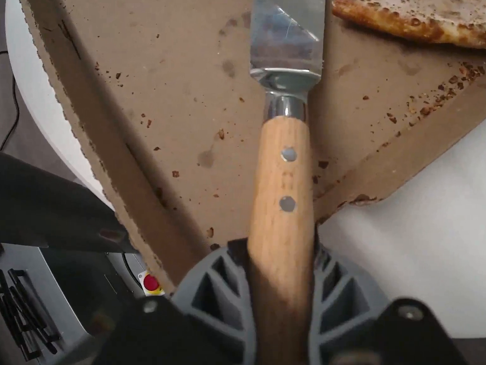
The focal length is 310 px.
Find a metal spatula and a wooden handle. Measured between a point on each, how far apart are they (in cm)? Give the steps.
Metal spatula: at (287, 29), depth ~ 16.9 cm
Wooden handle: at (281, 231), depth ~ 9.7 cm
Offset across the image ~ 9.7 cm
Depth offset = 16.9 - 9.7 = 7.2 cm
Total distance = sqrt(offset across the image**2 + depth offset**2) = sqrt(9.7**2 + 7.2**2) = 12.1 cm
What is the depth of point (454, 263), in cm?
15.8
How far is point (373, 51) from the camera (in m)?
0.198
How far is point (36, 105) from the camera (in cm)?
19.9
